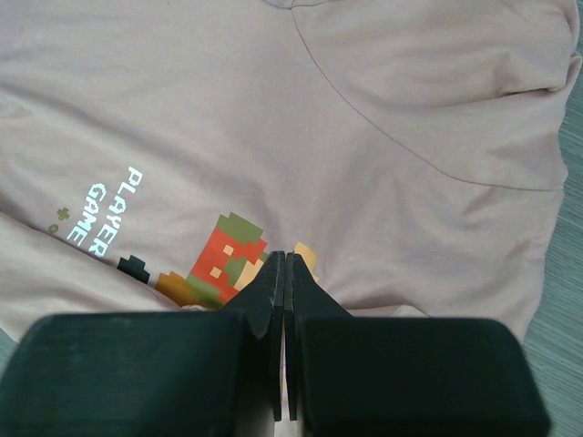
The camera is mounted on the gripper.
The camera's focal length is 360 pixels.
Give the depth of point (496,104) relative to the camera. I need it in millimeters. Return JSON. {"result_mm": 231}
What's the distance to point (316,45) from the camera position? I need it in millimeters. Return JSON. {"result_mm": 249}
Tell me the distance between the camera and point (150,296). I need it in millimeters. Return JSON. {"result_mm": 271}
Along the viewing direction, how far away is point (142,75)? I need it in millimeters. Return JSON. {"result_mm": 269}
Is point (96,88) nearer to the camera than point (240,309), or the other way round? Return JSON. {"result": "point (240,309)"}
So how far is point (496,104) from point (316,45)? I need it in millimeters. Return JSON. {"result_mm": 127}
What is the depth value of point (107,308)? I need it in millimeters. Return JSON. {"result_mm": 276}
